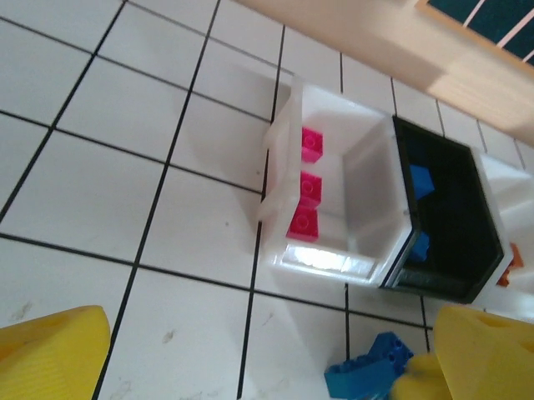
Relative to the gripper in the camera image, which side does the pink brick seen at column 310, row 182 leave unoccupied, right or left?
Left.
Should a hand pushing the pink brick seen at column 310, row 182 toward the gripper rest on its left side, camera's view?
No.
